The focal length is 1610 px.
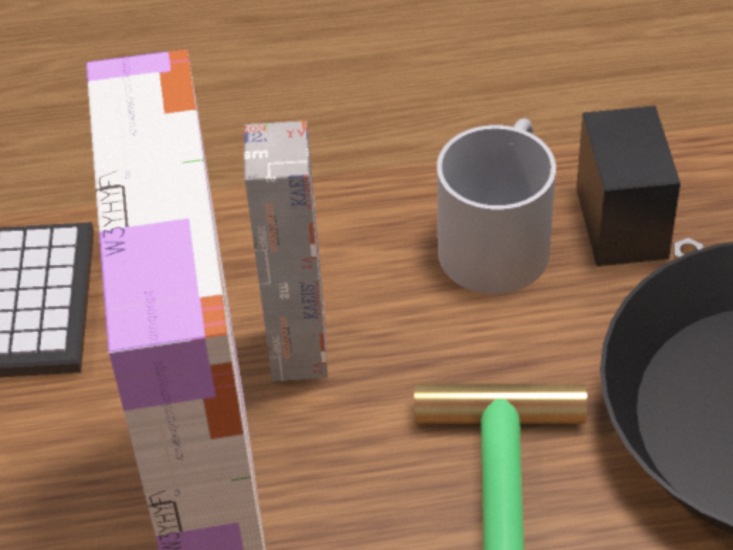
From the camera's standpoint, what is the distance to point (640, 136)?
1110 mm

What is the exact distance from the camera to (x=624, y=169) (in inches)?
42.89

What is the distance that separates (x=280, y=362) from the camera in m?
1.065

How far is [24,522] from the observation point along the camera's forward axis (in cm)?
101.5

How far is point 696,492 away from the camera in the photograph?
1003 mm

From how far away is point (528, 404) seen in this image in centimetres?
103.0

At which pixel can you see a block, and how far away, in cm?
(627, 186), 107.9 cm

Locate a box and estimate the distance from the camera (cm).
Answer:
(179, 359), 72.1 cm

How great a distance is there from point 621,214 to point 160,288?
1.492ft

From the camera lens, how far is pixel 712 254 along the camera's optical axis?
3.558ft

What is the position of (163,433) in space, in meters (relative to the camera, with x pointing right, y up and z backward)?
(-0.095, -0.074, -0.759)

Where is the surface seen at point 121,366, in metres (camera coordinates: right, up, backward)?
(-0.109, -0.041, -0.718)

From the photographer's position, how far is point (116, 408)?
1071 mm
